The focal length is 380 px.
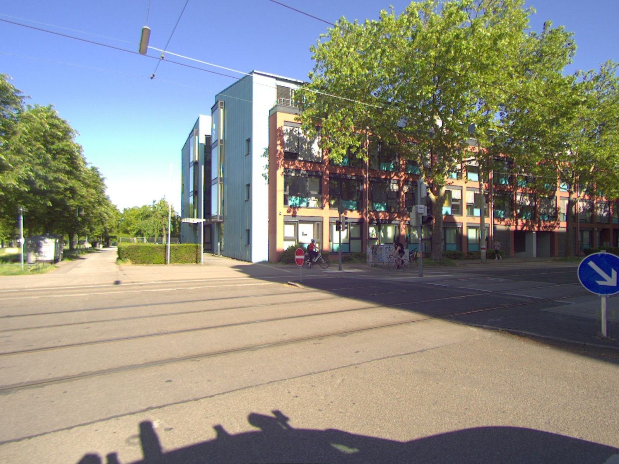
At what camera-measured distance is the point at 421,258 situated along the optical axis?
26833mm

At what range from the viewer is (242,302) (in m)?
8.67

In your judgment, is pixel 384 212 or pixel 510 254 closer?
pixel 384 212

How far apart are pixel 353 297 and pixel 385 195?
75.6 feet

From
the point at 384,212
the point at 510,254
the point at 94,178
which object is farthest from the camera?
the point at 510,254

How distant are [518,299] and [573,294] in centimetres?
224

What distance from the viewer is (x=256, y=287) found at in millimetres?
11853

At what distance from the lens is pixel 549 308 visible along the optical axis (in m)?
8.11

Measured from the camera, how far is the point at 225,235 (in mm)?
32058

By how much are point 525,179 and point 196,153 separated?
35.1 meters

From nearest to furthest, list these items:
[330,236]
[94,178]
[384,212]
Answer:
[330,236] → [384,212] → [94,178]

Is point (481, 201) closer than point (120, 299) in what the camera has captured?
No

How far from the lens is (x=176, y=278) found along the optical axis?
622 inches

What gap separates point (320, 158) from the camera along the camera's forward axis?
1116 inches

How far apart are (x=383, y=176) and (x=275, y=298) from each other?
23902 mm

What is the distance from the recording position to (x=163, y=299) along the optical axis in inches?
356

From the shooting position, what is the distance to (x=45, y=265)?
1891 centimetres

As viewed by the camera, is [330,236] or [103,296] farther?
[330,236]

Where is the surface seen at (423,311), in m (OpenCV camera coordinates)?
(2.27, 1.52, 7.72)

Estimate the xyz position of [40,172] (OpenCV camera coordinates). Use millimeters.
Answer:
(-12961, -2762, 17761)

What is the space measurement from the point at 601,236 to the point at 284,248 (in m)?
44.8

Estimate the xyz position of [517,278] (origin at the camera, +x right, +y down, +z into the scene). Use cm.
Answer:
(774, 166, 1460)

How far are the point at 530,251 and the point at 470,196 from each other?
10988 mm
